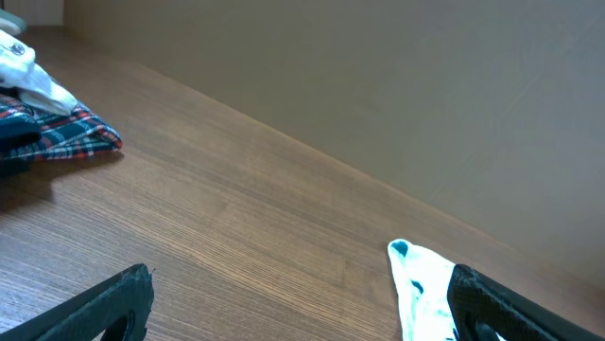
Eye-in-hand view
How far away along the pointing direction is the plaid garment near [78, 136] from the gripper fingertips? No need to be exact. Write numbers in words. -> twenty-three centimetres
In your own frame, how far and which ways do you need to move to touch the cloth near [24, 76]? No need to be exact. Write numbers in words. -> left twenty-four centimetres, then up three centimetres, then forward twenty centimetres
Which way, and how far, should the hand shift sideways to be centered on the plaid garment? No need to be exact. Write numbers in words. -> left twenty-three centimetres
